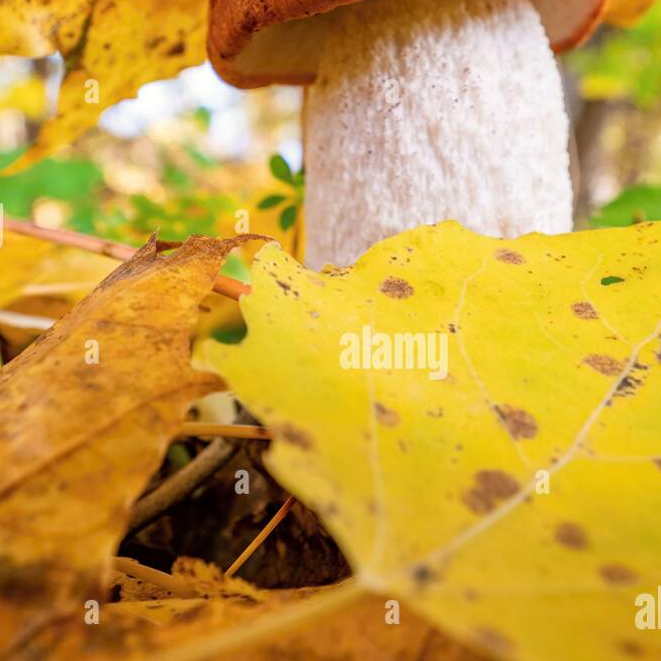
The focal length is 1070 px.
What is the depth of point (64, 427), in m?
0.104
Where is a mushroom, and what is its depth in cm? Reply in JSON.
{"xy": [422, 0], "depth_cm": 17.3}
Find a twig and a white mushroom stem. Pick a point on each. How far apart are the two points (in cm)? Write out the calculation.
Twig: at (119, 249), depth ≈ 16.2 cm
White mushroom stem: at (434, 121), depth ≈ 17.6 cm
Difference across the image ≈ 5.3 cm
Depth difference = 17.6 - 16.2 = 1.4 cm
Straight-line distance = sqrt(difference across the image^2 + depth difference^2) = sqrt(5.3^2 + 1.4^2) = 5.5 cm
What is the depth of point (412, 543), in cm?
9.1
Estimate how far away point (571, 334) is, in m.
0.124
